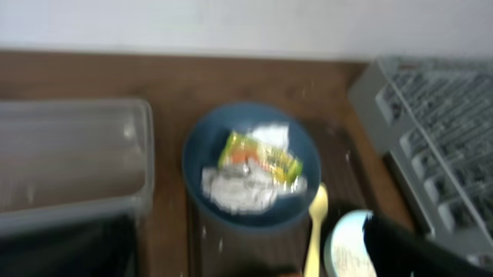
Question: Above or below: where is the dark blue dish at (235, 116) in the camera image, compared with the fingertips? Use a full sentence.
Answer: In the camera image, the dark blue dish at (235, 116) is above the fingertips.

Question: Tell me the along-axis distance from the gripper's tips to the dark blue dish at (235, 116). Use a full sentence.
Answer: The axial distance from the jaws to the dark blue dish at (235, 116) is 31.0 cm.

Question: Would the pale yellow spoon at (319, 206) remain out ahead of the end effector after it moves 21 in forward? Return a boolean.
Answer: False

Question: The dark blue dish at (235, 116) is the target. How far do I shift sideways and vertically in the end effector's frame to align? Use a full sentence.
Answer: The in-plane displacement from the gripper axis to the dark blue dish at (235, 116) amounts to 2.1 cm to the left and 7.4 cm down.

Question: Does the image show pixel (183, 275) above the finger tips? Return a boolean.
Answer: False.

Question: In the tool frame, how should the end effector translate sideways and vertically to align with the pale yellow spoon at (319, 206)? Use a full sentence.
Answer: The in-plane displacement from the gripper axis to the pale yellow spoon at (319, 206) amounts to 10.8 cm to the right and 18.8 cm down.

